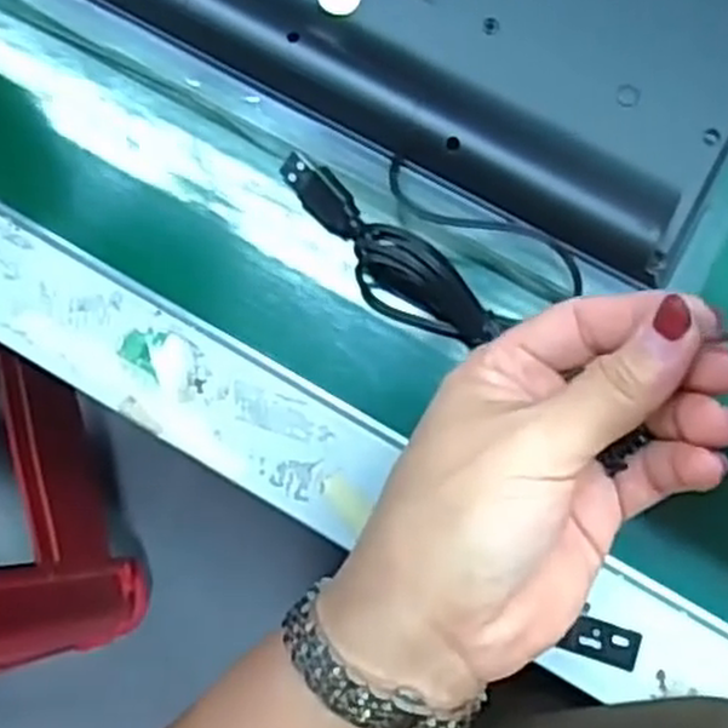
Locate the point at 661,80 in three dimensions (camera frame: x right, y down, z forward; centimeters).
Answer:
(11.0, -10.4, 32.6)

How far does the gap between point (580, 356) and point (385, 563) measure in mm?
90

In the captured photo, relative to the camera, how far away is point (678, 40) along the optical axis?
1.073 feet

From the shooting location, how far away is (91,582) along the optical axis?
3.142 feet

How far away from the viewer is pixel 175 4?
33.0cm

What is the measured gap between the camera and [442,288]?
32.5 centimetres

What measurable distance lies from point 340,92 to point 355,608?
0.587 ft

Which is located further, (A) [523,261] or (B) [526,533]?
(A) [523,261]

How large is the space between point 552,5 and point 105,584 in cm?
82.4

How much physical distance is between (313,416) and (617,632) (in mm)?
131

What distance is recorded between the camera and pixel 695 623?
321mm

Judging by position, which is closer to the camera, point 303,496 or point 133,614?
point 303,496

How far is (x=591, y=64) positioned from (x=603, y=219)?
0.06 metres

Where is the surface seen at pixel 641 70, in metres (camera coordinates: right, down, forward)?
(0.102, -0.108, 0.327)

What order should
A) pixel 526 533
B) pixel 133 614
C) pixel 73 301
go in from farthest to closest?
pixel 133 614 → pixel 73 301 → pixel 526 533

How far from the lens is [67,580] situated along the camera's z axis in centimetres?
91.8

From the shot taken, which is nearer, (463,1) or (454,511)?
(454,511)

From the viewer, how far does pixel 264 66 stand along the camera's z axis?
334 millimetres

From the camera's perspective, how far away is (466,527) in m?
0.25

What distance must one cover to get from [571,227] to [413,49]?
8.7 cm

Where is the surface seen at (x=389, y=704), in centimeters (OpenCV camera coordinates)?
(0.7, 9.3, 25.7)

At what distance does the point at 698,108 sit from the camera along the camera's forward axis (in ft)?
1.06

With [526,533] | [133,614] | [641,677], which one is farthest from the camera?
[133,614]
